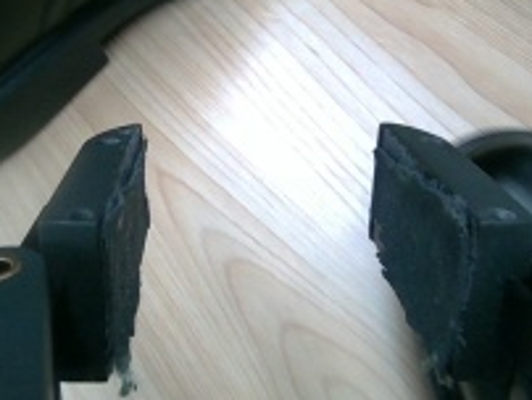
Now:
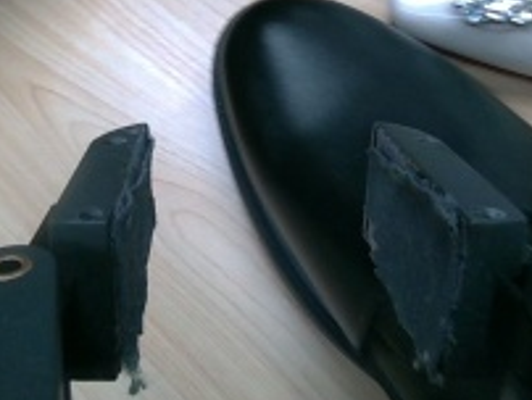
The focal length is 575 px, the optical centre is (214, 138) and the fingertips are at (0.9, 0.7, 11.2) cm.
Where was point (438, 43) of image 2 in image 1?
out of view
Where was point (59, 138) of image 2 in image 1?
[187, 247]
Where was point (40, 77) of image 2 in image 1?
[169, 161]
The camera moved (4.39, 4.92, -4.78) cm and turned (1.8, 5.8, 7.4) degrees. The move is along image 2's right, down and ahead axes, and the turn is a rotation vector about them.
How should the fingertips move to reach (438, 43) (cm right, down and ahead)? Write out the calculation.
Same point in image 1: out of view, so can't triangulate
Depth ≈ 22.0 cm
Right of the camera = (x - centre x) · depth / focal length = (438 - 214) · 22.0 / 575 = 8.6 cm
Down from the camera = (y - centre y) · depth / focal length = (43 - 138) · 22.0 / 575 = -3.6 cm
From the fingertips = (right, down, depth) - fingertips = (8.6, -3.6, 22.0) - (0.9, 0.7, 11.2) = (7.7, -4.3, 10.8) cm
Would the fingertips close on that exact spot? no
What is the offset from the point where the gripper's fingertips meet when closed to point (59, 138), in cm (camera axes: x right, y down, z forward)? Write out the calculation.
Same point in image 1: (187, 247)
Lens distortion: small
Without the rotation = (187, 247) rotated by (-1.8, -5.8, -7.4) degrees = (144, 273)
Shift in y = 273 - 138 = 135 px
Pixels from centre = 273 - 138 = 135 px
Depth = (focal length · move down - pixels from centre · move ahead) / shift = (575 · 4.92 - 135 · (-4.78)) / 135 = (2829 - (-645.3)) / 135 = 3474.3 / 135 = 25.7 cm
Right of the camera = (x - centre x) · depth / focal length = (59 - 214) · 25.7 / 575 = -6.9 cm
Down from the camera = (y - centre y) · depth / focal length = (138 - 138) · 25.7 / 575 = 0.0 cm
From the fingertips = (right, down, depth) - fingertips = (-6.9, 0.0, 25.7) - (0.9, 0.7, 11.2) = (-7.8, -0.7, 14.5) cm
Would the fingertips close on that exact spot? no
